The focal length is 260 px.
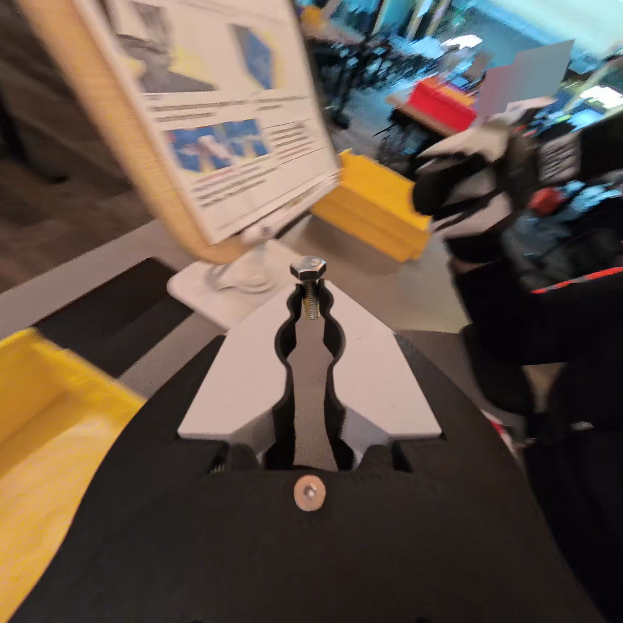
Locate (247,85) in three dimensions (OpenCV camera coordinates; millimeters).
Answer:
(-67, -239, 276)

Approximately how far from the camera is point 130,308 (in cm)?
36.2

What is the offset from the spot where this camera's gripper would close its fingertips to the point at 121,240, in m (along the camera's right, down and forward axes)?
(-0.308, -0.099, 0.272)

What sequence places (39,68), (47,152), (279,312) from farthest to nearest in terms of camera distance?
(39,68) → (47,152) → (279,312)

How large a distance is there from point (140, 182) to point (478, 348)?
59.8cm

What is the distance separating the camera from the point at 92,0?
16.8cm

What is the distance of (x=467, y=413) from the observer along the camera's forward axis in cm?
6.8

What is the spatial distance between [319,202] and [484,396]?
53.3cm

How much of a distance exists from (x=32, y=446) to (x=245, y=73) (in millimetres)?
426

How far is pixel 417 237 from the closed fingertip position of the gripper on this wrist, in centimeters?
51.5

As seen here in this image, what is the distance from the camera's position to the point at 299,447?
0.326 meters

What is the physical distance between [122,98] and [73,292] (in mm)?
279

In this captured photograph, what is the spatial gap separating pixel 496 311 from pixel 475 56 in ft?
18.060

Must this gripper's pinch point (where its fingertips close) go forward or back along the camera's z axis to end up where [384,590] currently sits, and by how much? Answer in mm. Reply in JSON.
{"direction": "back", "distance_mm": 113}

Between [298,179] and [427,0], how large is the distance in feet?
24.526

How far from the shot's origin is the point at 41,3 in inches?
5.93

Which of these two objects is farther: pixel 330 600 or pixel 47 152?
pixel 47 152

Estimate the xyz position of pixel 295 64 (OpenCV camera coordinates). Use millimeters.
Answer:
(-21, -324, 343)

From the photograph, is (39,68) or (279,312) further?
(39,68)

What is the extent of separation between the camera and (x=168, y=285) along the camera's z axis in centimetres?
40.2

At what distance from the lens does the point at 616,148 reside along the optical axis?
0.220 metres

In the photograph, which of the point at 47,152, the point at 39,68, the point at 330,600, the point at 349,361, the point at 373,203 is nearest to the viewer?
the point at 330,600

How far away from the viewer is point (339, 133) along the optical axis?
327.8cm

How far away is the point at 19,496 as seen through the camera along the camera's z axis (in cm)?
22.7

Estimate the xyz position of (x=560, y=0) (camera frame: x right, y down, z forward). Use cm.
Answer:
(402.4, -501.9, 421.8)

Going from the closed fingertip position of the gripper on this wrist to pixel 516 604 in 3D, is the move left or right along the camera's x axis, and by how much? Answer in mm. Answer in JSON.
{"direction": "right", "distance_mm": 29}
